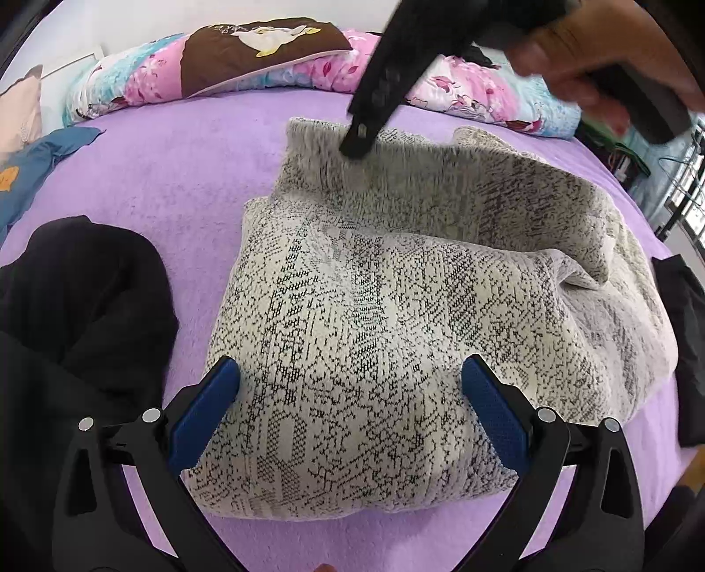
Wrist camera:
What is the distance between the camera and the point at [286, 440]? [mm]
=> 110 mm.
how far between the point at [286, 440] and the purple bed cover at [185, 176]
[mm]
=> 334 mm.
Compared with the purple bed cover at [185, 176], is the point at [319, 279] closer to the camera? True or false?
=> True.
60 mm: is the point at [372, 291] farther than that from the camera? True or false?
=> True.
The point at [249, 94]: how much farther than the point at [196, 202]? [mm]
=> 263 mm.
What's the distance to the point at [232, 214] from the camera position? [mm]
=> 247 mm.
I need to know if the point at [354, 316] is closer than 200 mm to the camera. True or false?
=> True.
